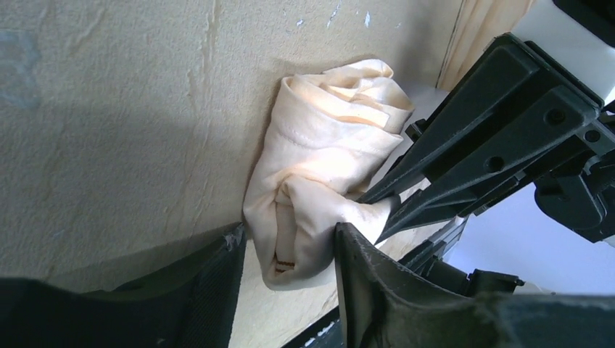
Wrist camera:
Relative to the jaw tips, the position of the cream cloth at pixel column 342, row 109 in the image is higher.
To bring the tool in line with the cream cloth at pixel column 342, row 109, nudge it right.
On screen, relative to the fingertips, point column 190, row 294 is lower.
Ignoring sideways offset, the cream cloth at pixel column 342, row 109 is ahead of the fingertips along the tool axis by 1.7 inches.
